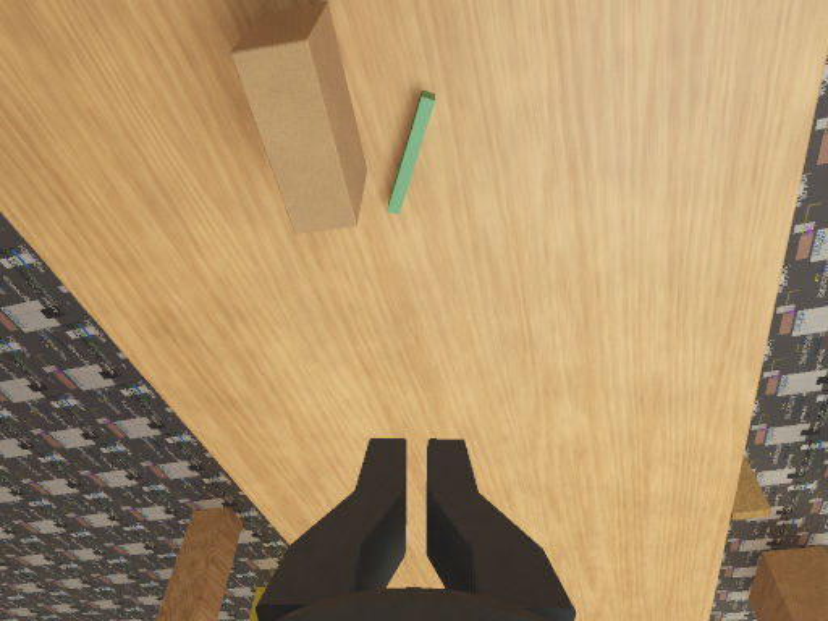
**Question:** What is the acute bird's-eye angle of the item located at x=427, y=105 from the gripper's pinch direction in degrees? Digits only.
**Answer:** 74

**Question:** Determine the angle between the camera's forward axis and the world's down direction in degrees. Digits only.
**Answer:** 42

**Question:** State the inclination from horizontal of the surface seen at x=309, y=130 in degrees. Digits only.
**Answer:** 0

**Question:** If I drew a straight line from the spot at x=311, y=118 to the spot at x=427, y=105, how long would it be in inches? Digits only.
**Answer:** 3.4

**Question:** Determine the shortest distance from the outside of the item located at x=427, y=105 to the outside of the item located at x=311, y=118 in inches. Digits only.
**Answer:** 0.8

